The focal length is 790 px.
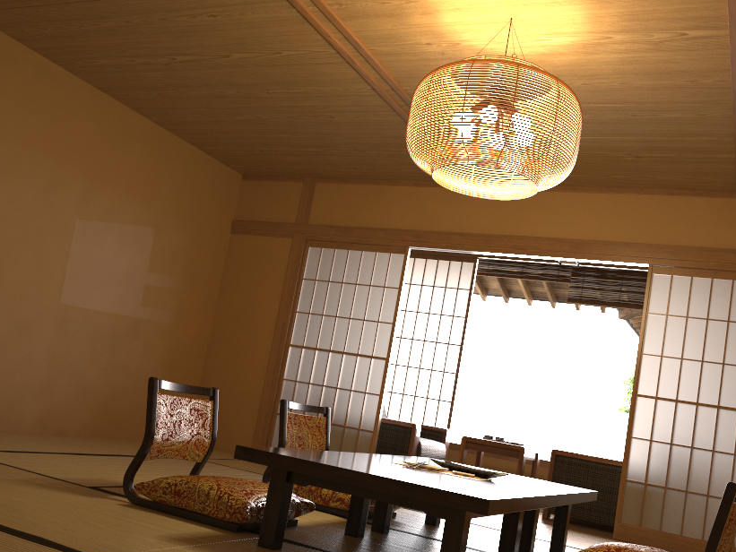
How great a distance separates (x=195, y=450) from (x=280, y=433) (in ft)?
2.50

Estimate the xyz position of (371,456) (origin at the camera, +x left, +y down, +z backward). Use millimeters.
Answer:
(-17, 857, -3743)

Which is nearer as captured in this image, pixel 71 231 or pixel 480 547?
pixel 480 547

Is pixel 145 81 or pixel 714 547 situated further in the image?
pixel 145 81

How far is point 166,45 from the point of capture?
191 inches

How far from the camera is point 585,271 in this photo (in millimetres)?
7612

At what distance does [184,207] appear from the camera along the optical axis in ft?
22.2

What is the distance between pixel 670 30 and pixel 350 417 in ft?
21.7

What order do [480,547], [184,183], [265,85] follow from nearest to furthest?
1. [480,547]
2. [265,85]
3. [184,183]

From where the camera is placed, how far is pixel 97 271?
5965 mm

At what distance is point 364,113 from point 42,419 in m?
3.11

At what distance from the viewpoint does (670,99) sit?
4320 mm

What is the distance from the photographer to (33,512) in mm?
2846

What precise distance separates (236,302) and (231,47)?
293 centimetres

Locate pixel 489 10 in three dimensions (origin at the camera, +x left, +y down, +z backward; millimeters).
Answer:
(-569, -1248, -3770)

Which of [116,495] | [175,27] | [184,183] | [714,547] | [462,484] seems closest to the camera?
[714,547]

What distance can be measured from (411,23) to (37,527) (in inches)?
112

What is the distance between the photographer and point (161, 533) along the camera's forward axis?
2.88 m

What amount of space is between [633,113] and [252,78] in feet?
7.69

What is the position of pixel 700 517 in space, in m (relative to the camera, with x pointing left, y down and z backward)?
(-3.22, 2.34, -7.58)

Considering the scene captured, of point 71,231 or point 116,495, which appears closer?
point 116,495

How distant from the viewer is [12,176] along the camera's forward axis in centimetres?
526

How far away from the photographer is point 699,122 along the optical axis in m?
4.54
